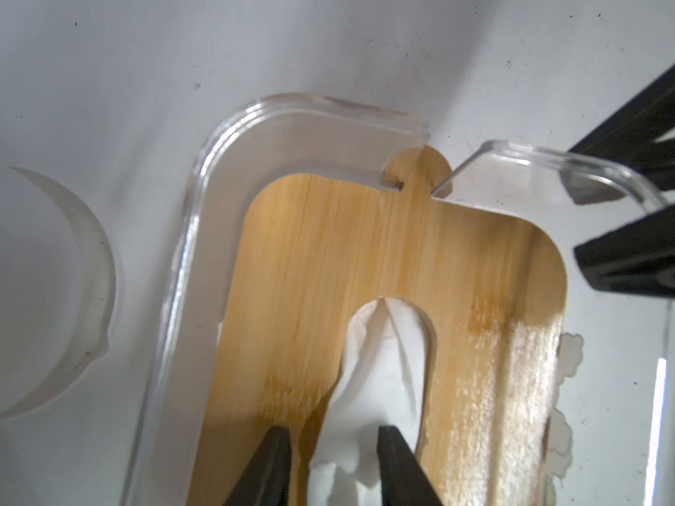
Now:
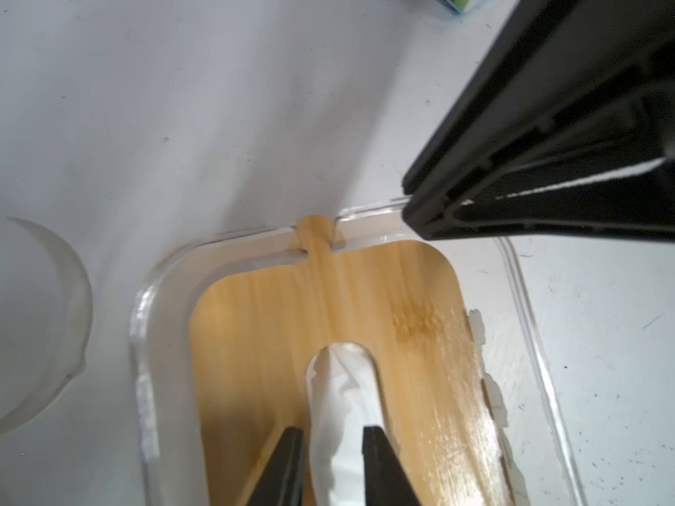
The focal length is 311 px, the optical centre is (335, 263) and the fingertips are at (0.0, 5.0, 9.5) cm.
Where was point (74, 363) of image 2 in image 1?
[95, 340]
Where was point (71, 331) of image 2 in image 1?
[91, 307]
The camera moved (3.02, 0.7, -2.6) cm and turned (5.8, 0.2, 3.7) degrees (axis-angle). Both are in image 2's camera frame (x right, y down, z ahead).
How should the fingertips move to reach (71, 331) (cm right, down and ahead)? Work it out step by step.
Same point in image 1: (91, 307)
Lens distortion: small, but non-square pixels can throw off triangulation
Depth ~ 17.0 cm
Right of the camera ~ -14.5 cm
Down from the camera ~ 3.5 cm
From the fingertips = (right, down, depth) - fingertips = (-14.5, 3.5, 17.0) - (0.0, 5.0, 9.5) = (-14.5, -1.5, 7.5) cm
Is that point where the fingertips would close? no
